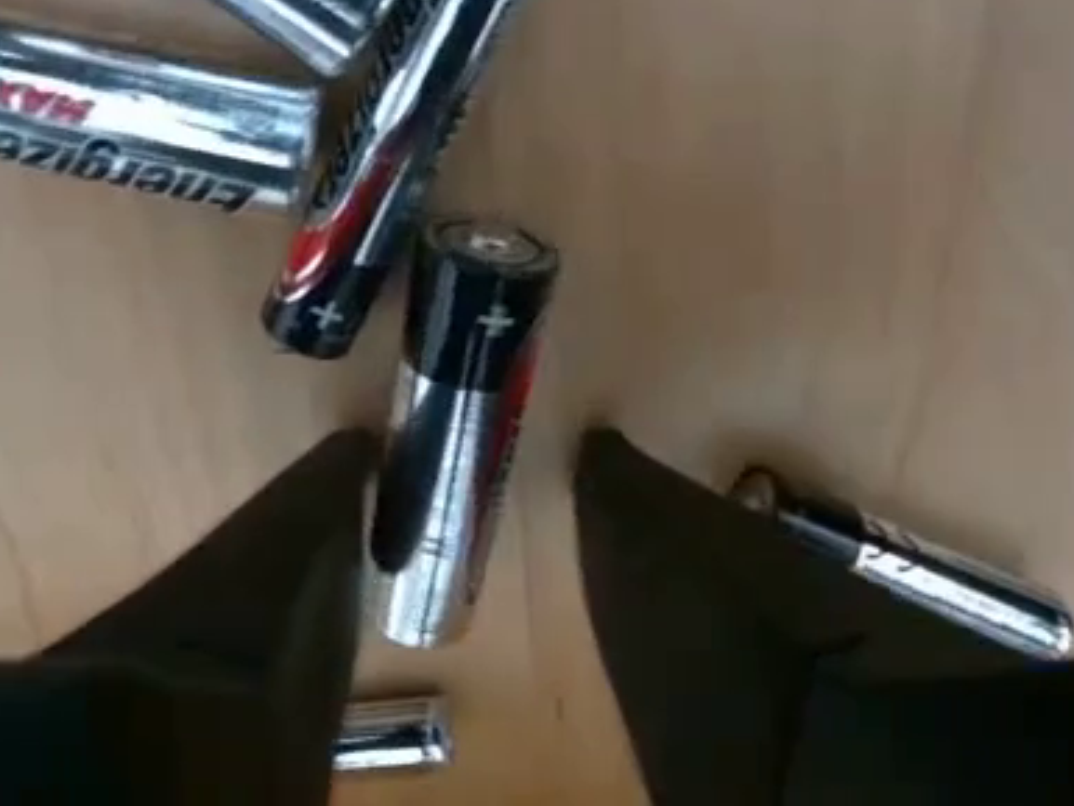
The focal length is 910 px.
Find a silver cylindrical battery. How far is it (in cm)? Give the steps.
Pixel: (935, 578)
Endpoints: (731, 490), (1072, 637)
Apparent span = sqrt((1072 - 731)^2 + (637 - 490)^2) = 371 px
Real span ≈ 4.5 cm
Distance = focal length * real span / apparent span = 910 * 4.5 / 371 = 11.0 cm
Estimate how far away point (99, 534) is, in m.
0.113
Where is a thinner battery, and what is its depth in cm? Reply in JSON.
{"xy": [483, 266], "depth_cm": 8.1}
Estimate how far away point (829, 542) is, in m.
0.100
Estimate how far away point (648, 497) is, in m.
0.087
